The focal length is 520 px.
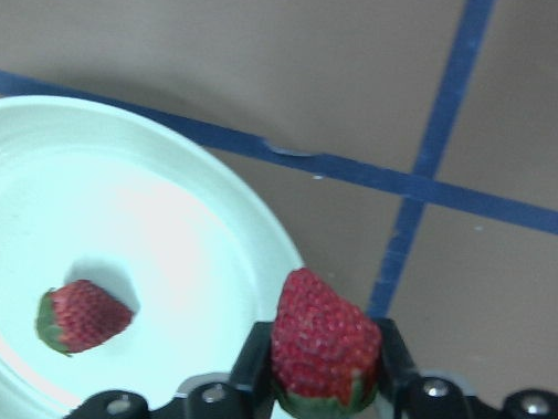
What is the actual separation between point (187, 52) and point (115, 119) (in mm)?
37

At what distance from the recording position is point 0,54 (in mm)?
205

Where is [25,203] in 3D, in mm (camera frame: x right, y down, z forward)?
(-108, -2, 222)

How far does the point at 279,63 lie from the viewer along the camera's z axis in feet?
0.64

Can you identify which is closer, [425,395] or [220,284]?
[425,395]

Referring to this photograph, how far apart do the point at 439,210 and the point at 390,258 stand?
0.03 m

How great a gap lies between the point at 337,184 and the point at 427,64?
0.184ft

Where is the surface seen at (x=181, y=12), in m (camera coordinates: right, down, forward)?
(-0.036, -0.072, 0.192)

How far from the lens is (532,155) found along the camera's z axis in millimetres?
197

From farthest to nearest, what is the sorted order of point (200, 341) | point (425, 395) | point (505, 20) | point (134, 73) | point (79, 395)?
1. point (79, 395)
2. point (200, 341)
3. point (134, 73)
4. point (505, 20)
5. point (425, 395)

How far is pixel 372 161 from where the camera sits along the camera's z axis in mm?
205

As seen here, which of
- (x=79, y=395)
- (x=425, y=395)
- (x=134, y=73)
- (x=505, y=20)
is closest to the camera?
(x=425, y=395)

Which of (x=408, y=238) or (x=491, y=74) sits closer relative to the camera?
(x=491, y=74)

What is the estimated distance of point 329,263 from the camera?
0.22 meters

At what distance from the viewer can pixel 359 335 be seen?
0.12 metres

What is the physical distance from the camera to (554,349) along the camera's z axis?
0.23 metres

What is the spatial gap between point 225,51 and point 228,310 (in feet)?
0.35

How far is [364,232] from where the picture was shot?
0.707 feet

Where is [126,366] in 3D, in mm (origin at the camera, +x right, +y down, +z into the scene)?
(-74, 76, 249)

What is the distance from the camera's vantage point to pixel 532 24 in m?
0.18

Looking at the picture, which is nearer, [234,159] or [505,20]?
[505,20]

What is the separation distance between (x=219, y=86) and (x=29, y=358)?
0.17 metres

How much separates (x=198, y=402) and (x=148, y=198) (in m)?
0.12
